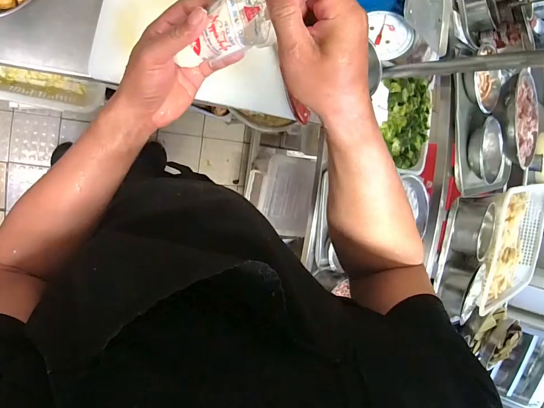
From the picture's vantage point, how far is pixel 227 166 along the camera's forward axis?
1562 mm

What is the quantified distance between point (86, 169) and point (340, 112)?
0.813 ft

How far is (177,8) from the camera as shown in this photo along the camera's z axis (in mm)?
299

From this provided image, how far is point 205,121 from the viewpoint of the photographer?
150.6 centimetres

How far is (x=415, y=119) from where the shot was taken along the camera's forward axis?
111.8 centimetres

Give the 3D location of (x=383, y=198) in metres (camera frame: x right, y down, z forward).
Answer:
(0.113, -0.002, 0.343)

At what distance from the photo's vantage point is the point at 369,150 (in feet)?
0.995

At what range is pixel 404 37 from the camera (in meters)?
0.691

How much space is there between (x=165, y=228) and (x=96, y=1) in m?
0.430

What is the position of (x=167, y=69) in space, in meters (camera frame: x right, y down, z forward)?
(-0.095, -0.124, 0.298)

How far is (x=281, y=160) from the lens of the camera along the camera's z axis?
134.4cm

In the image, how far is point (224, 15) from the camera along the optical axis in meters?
0.265

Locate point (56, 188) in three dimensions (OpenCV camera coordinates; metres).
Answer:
(-0.218, -0.008, 0.312)

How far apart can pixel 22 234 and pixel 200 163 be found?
4.101 feet

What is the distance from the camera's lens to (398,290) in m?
0.356
